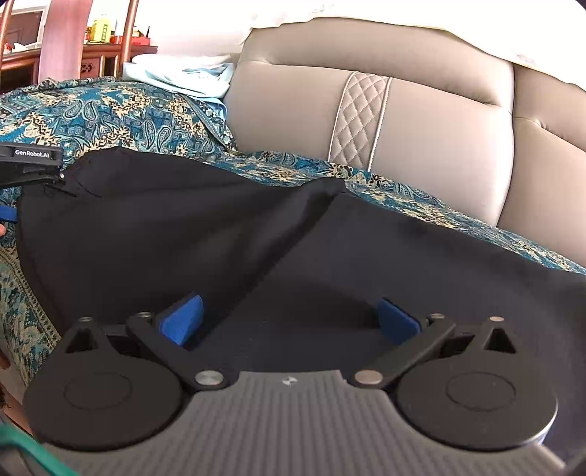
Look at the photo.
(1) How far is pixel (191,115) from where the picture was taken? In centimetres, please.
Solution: Approximately 53.2 centimetres.
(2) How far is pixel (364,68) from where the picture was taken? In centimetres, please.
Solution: Approximately 49.9 centimetres.
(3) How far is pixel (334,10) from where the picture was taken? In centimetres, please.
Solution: Approximately 48.5 centimetres.
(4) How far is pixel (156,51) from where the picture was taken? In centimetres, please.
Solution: Approximately 104.5 centimetres.
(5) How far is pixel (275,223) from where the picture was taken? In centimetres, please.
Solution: Approximately 21.3 centimetres.
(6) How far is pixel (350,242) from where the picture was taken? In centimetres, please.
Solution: Approximately 20.5 centimetres.
